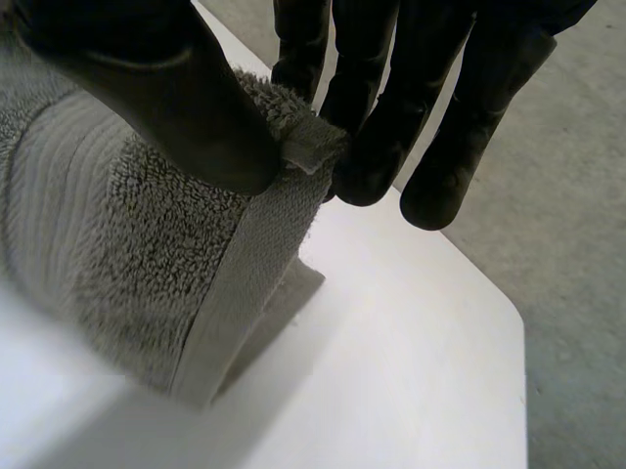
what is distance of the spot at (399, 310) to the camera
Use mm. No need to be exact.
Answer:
443 mm.
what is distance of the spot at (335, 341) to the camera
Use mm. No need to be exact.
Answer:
349 mm.
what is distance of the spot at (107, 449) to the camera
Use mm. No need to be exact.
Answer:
201 mm.
